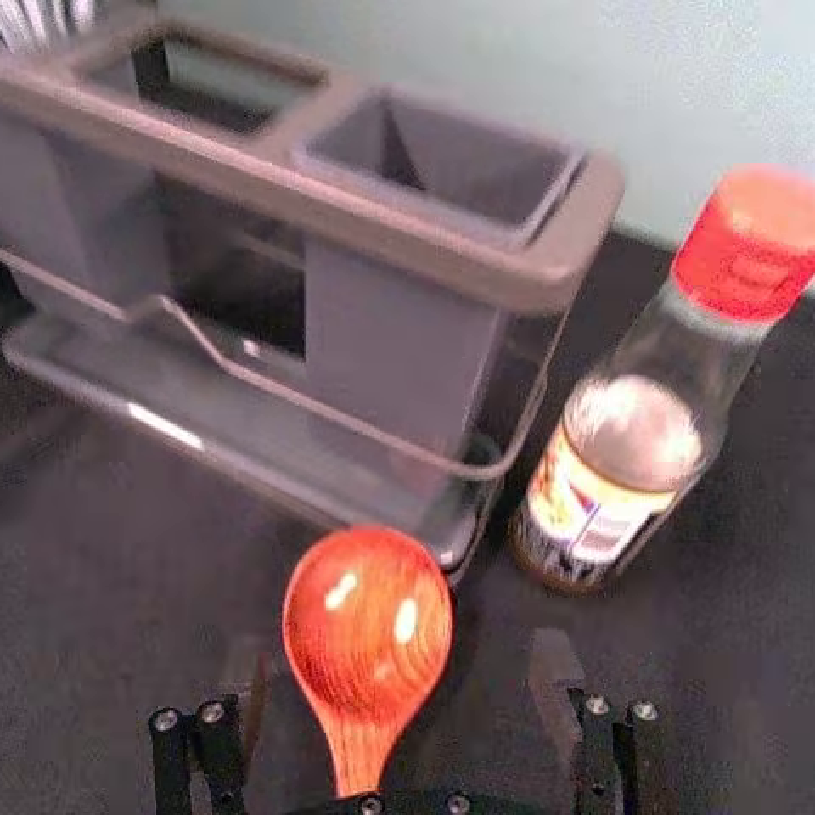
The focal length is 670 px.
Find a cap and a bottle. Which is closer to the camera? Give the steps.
Cap: pixel (763, 236), depth: about 14.6 cm
Bottle: pixel (642, 428), depth: about 19.4 cm
Depths: 14.6 < 19.4
Closer: cap
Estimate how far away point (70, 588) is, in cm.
26.2
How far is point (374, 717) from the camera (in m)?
0.224
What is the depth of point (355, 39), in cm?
74.3
